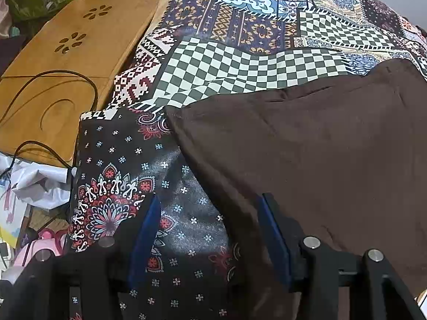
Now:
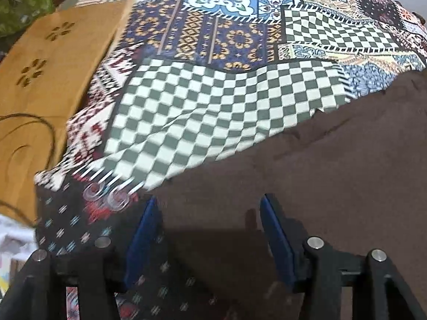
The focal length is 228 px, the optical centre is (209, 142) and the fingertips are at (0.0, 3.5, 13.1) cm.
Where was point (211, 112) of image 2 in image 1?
[240, 79]
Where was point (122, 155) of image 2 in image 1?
[172, 97]
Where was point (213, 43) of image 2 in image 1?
[241, 31]
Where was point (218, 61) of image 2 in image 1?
[245, 45]
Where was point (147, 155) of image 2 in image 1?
[192, 98]
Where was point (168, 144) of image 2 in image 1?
[209, 93]
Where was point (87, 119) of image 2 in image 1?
[136, 74]
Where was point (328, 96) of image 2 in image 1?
[332, 72]
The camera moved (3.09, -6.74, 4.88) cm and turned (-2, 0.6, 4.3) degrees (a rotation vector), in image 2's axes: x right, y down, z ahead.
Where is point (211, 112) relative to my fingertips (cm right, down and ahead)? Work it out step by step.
Same point in image 1: (240, 79)
Lens distortion: small
With the camera's turn undone = (240, 79) rotated by (2, -0.6, -4.3) degrees = (233, 68)
Disparity in y = 68 − 112 = -44 px
Pixels from centre = 68 − 142 = -74 px
Depth = (focal length × move down − pixels from centre × move ahead) / disparity = (228 × (-6.74) − (-74) × 4.88) / (-44) = (-1536.72 − (-361.12)) / (-44) = -1175.6 / (-44) = 26.7 cm
Right of the camera = (x − centre x) × depth / focal length = (211 − 209) × 26.7 / 228 = 0.2 cm
Down from the camera = (y − centre y) × depth / focal length = (112 − 142) × 26.7 / 228 = -3.5 cm
From the fingertips = (right, down, depth) − fingertips = (0.2, -3.5, 26.7) − (0.0, 3.5, 13.1) = (0.2, -7.0, 13.6) cm
Between the fingers? no
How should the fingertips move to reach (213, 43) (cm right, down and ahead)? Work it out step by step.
Same point in image 1: (241, 31)
Lens distortion: too large to triangulate
Depth by eye ≈ 31.3 cm
Right of the camera ≈ 0.6 cm
Down from the camera ≈ -14.6 cm
From the fingertips = (right, down, depth) − fingertips = (0.6, -14.6, 31.3) − (0.0, 3.5, 13.1) = (0.6, -18.1, 18.2) cm
Between the fingers? no
